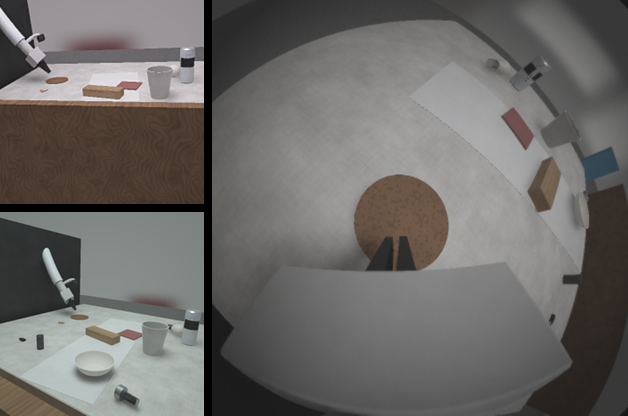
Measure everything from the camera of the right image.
What's the camera depth reading for the cup at x=560, y=131? -> 340 mm
Tell me the distance from the viewpoint to the can at x=529, y=73. -> 344 mm
How far would I have to move to get from the block at x=545, y=185 to the can at x=529, y=73 in a straight line? -> 350 mm
In terms of depth, which comes first from the camera: the cylinder at x=572, y=279 or the bowl at x=583, y=208? -> the cylinder
